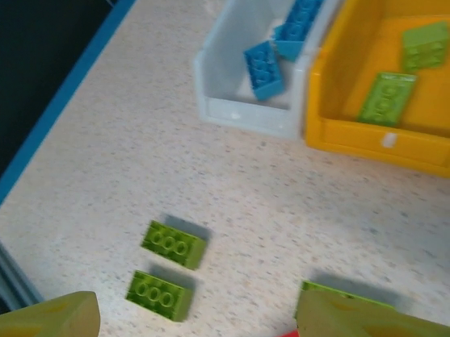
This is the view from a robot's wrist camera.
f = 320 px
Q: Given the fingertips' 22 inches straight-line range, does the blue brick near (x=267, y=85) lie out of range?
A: Nope.
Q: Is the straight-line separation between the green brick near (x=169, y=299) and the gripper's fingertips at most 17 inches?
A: Yep.
